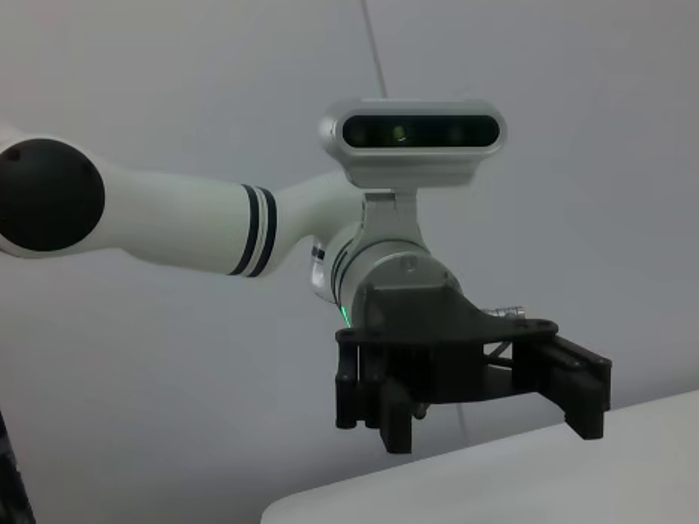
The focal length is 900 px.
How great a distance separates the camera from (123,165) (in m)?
0.821

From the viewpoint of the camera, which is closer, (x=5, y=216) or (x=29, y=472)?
(x=5, y=216)

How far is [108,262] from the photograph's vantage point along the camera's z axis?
0.840 meters

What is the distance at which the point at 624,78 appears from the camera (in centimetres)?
81.5

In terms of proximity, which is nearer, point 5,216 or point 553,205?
point 5,216

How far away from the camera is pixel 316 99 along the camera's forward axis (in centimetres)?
81.4

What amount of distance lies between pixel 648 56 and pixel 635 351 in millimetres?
275

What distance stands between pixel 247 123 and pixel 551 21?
0.942 ft

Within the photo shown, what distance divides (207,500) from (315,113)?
38.1 centimetres

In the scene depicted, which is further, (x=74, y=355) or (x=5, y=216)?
(x=74, y=355)

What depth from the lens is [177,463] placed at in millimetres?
871

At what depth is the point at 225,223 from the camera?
0.567 metres

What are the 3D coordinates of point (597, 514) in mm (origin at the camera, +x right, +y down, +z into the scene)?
(182, 184, 663)

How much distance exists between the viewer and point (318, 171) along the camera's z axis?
825 mm

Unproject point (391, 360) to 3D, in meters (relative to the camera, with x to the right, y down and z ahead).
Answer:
(0.020, 0.047, 0.435)

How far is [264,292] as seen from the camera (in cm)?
84.8

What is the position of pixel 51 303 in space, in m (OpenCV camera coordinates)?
(-0.272, 0.037, 0.845)

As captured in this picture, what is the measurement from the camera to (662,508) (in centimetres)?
64.8

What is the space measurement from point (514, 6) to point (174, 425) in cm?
49.7

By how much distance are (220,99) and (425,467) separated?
0.383 m

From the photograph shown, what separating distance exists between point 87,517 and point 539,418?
43.9 cm
